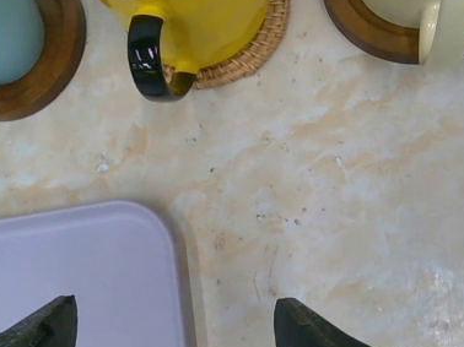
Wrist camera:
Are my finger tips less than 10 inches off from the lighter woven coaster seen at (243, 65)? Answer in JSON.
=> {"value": true}
